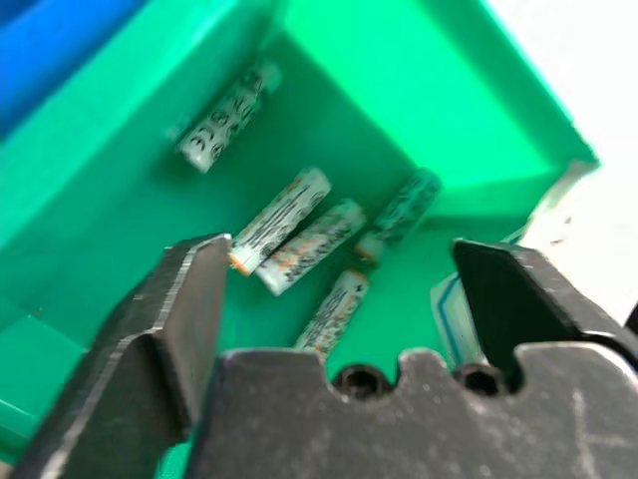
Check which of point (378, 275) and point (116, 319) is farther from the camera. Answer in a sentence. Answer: Of point (378, 275) and point (116, 319), the more distant from the viewpoint is point (378, 275).
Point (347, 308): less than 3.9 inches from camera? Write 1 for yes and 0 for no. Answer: 0
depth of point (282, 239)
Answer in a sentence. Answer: Relative to the camera, point (282, 239) sits at a depth of 8.9 inches.
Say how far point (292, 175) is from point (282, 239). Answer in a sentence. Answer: Measured point to point, point (292, 175) and point (282, 239) are 1.6 inches apart.
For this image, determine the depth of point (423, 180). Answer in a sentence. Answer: From where the picture was taken, point (423, 180) is about 10.0 inches away.
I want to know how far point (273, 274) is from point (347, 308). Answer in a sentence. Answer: Between point (273, 274) and point (347, 308), the distance is 2.0 inches.
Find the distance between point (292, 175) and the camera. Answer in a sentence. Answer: The camera sees point (292, 175) at a depth of 9.2 inches.
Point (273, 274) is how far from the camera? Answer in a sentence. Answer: Looking through the camera, point (273, 274) is about 8.6 inches away.
